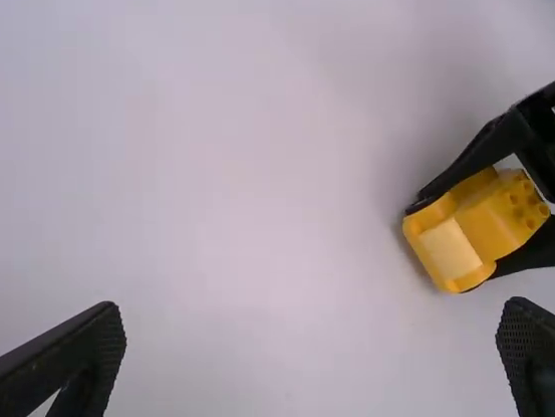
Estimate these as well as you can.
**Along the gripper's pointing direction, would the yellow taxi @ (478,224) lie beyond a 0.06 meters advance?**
Yes.

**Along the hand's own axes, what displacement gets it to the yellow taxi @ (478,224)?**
9.4 centimeters right; 4.7 centimeters down; 11.7 centimeters forward.

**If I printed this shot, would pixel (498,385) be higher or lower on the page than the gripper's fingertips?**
Lower.

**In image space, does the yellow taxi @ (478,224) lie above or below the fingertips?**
Above.

